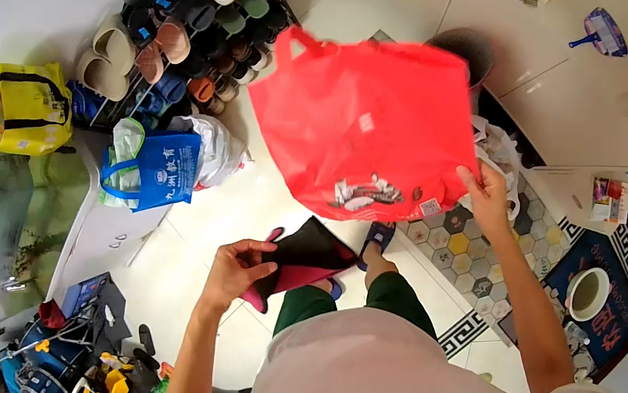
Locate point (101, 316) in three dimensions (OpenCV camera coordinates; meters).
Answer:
(-1.531, 0.806, 1.737)

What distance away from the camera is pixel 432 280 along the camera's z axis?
4.463ft

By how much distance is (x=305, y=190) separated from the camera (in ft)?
1.614

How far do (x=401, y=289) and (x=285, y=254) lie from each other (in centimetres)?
31.9

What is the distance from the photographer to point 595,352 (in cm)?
108.1

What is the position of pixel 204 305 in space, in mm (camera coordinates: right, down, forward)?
(-150, 144, 387)

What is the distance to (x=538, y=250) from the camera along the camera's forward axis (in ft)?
4.060

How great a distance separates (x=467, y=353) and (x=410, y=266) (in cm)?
57.3

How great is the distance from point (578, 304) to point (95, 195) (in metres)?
2.127

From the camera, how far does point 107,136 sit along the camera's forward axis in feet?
3.029

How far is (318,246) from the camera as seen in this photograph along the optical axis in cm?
59.9

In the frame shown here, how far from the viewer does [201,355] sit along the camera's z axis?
1.207 feet

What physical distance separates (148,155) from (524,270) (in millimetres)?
1115

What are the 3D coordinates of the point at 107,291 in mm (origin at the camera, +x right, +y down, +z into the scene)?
(-1442, 613, 1759)

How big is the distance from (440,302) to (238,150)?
1.211 meters

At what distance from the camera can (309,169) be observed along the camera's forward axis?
0.455 metres

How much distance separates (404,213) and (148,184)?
0.900m

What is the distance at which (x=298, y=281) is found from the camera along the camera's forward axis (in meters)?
0.551
